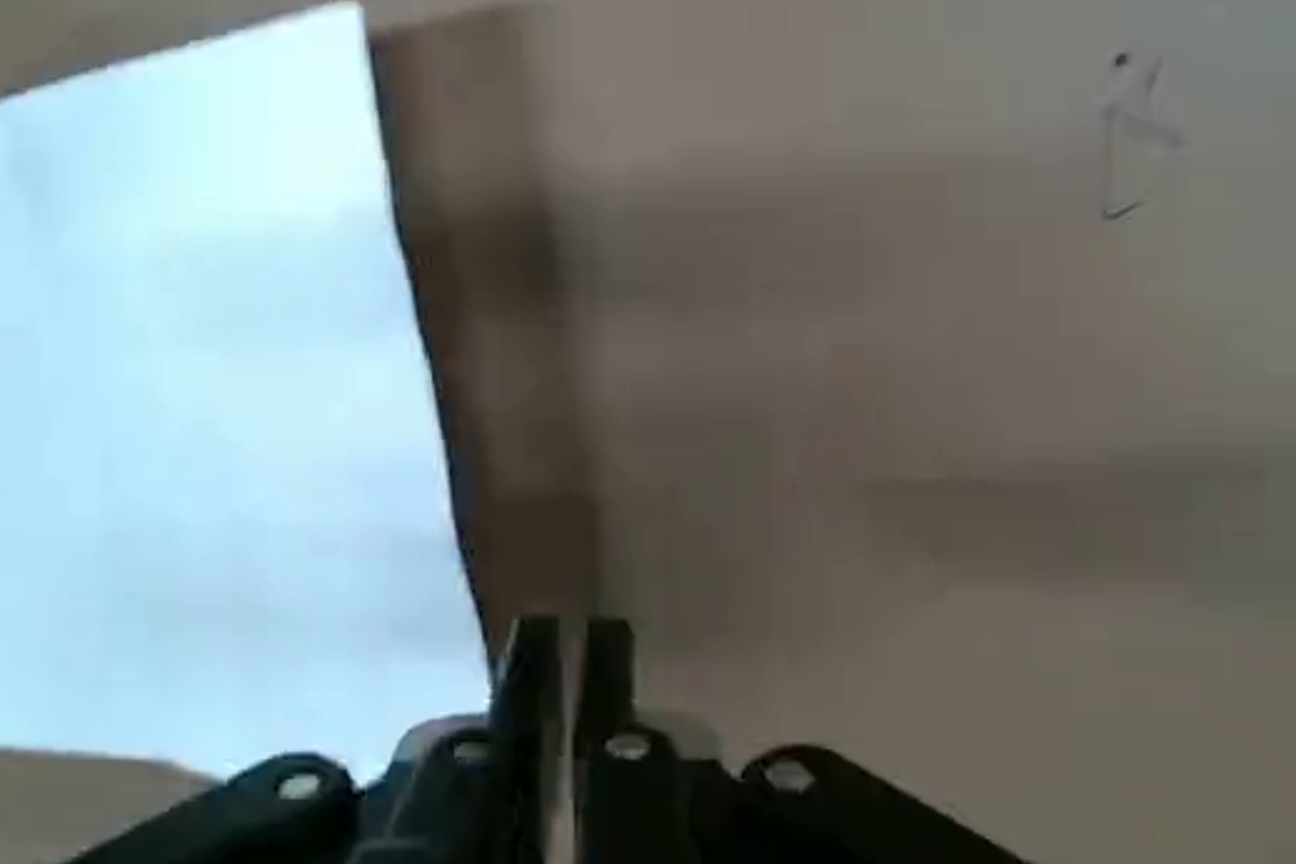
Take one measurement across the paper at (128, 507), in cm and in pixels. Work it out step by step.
Physical size ≈ 19.8 cm
Edges: (48, 89), (177, 761)
Size in the image = sqrt((177 - 48)^2 + (761 - 89)^2) = 684 px
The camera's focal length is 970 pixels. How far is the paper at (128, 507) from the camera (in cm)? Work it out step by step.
Distance from the camera = focal length * physical size / size in the image = 970 * 19.8 / 684 = 28.1 cm
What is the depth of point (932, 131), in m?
0.19
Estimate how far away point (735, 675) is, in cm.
22.5
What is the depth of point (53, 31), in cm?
24.6
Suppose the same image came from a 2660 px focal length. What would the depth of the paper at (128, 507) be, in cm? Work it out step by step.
Distance from the camera = focal length * physical size / size in the image = 2660 * 19.8 / 684 = 77.0 cm
